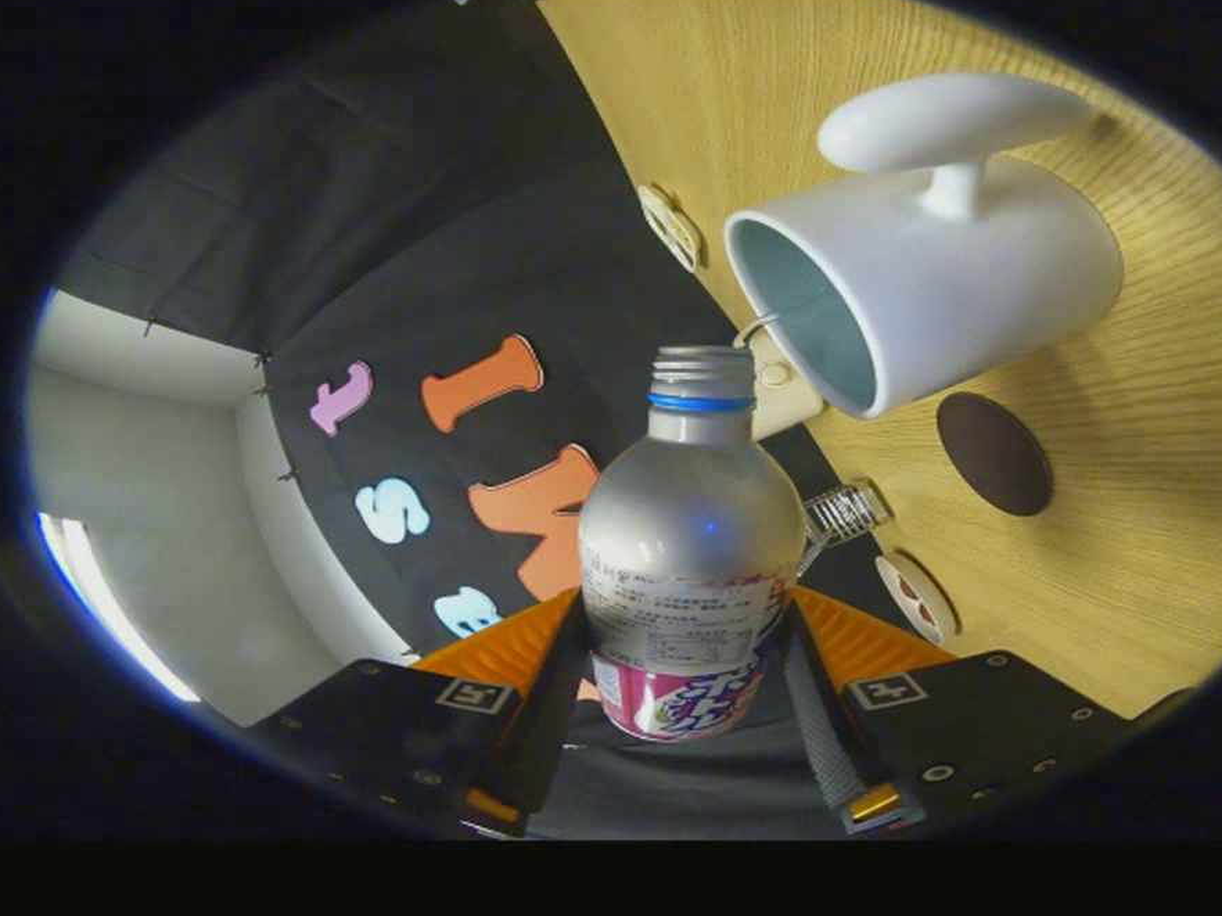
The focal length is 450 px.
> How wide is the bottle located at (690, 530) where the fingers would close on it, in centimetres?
5.7 centimetres
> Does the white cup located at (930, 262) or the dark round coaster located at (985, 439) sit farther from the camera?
the dark round coaster
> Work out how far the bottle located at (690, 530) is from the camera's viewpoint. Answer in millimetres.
99 millimetres
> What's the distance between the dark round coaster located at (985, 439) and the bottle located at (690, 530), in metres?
0.199 metres
